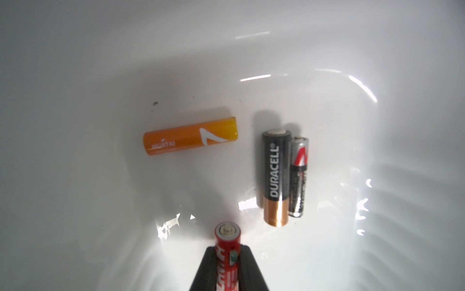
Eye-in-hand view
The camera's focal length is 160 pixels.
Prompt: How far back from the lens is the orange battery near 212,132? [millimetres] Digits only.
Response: 77

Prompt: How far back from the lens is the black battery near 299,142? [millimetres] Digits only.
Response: 80

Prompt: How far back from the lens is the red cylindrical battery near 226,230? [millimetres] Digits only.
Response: 85

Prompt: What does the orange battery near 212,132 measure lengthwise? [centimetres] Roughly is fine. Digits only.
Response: 4

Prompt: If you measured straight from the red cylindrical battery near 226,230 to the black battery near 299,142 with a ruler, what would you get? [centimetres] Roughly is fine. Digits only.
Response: 6

